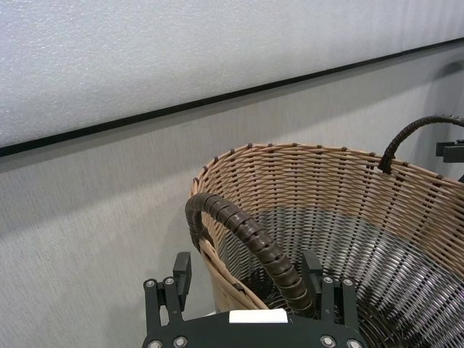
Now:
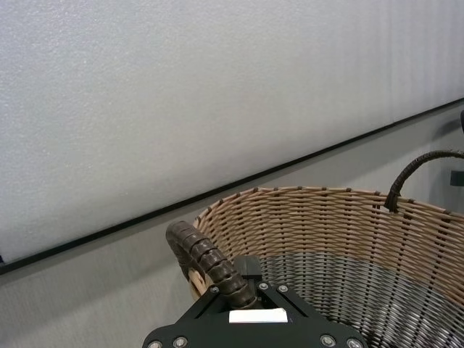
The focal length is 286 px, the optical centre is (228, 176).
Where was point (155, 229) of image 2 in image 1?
[131, 141]
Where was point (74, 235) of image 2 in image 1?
[26, 136]
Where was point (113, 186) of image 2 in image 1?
[76, 79]
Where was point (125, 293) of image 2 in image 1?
[95, 211]
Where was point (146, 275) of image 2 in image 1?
[119, 193]
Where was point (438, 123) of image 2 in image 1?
[444, 61]
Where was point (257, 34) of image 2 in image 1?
out of view
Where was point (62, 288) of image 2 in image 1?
[17, 200]
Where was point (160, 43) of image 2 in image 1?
out of view
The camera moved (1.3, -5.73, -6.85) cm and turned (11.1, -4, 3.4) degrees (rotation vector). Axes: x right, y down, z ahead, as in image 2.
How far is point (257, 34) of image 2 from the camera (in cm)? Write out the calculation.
Same point in image 1: out of view, so can't triangulate
Depth by eye ≈ 57.0 cm
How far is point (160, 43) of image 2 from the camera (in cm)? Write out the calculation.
Same point in image 1: out of view, so can't triangulate
Depth by eye ≈ 47.7 cm
